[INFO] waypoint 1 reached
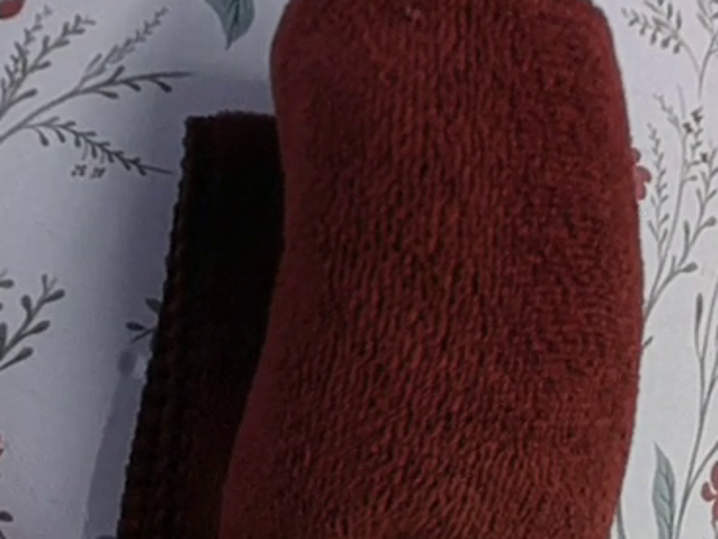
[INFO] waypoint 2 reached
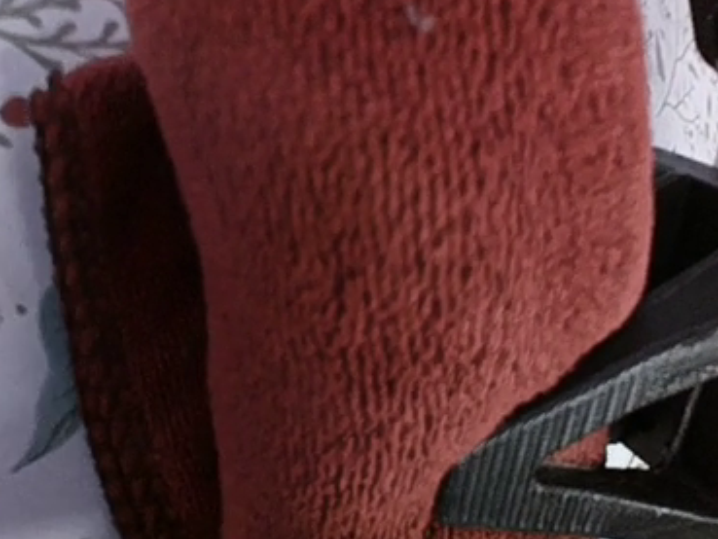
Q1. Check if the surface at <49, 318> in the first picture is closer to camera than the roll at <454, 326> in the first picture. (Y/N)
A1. N

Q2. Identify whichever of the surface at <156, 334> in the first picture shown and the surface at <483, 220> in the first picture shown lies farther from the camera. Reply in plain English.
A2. The more distant is the surface at <156, 334> in the first picture shown.

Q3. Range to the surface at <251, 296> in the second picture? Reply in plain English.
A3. Around 6.9 centimeters.

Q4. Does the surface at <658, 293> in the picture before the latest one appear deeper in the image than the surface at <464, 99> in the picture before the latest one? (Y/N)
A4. Y

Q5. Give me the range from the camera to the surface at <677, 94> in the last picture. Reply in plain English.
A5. Roughly 37.5 centimeters.

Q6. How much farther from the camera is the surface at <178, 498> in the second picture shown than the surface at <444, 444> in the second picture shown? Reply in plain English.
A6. Depth difference is 2.0 centimeters.

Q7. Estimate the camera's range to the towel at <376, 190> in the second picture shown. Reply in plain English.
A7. I'd estimate 6.2 centimeters.

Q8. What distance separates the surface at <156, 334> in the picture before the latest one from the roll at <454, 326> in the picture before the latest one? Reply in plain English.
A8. Estimated: 5.9 centimeters.

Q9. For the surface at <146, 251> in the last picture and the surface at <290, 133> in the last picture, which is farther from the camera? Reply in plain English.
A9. I think the surface at <146, 251> in the last picture.

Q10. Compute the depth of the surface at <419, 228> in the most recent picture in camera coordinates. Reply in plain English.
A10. Maybe 6.4 centimeters.

